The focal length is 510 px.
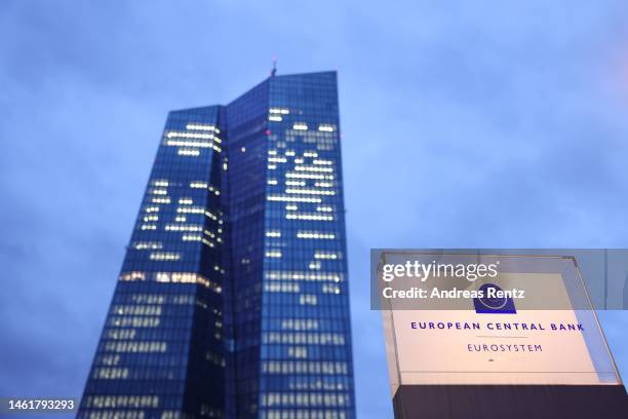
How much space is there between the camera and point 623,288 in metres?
19.8

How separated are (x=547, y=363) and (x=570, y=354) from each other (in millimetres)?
824

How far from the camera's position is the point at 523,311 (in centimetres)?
1645

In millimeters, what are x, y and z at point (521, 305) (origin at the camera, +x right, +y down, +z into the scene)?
(6719, 3102, 16594)

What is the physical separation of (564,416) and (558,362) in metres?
1.63

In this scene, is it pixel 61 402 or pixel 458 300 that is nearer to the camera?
pixel 458 300

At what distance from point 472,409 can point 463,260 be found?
16.1ft

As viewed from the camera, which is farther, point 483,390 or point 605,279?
point 605,279

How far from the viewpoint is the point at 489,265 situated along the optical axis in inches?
693

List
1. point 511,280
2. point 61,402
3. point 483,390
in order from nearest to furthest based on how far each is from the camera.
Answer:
point 483,390 → point 511,280 → point 61,402

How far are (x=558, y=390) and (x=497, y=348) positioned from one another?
198cm

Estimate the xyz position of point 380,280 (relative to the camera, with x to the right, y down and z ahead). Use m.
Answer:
(2.20, 2.37, 17.05)

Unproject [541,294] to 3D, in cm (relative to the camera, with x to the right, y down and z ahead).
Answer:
(747, 278, 1688)

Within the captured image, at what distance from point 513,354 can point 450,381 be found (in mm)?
2225

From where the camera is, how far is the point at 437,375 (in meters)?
14.9

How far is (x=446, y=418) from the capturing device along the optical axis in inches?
556

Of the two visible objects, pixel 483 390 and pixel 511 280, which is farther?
pixel 511 280

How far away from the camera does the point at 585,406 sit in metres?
14.5

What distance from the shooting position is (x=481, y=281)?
1712cm

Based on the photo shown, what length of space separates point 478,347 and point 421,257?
3.43 meters

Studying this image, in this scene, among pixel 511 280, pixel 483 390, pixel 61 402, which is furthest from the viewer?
pixel 61 402

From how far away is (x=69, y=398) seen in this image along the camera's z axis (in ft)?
104

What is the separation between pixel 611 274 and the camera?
20.2 meters
